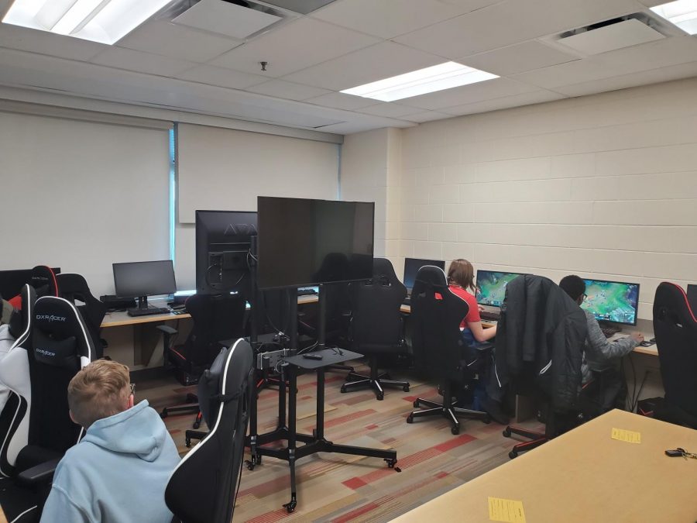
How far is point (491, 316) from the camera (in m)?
4.594
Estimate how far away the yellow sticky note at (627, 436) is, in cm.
209.6
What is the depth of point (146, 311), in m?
4.590
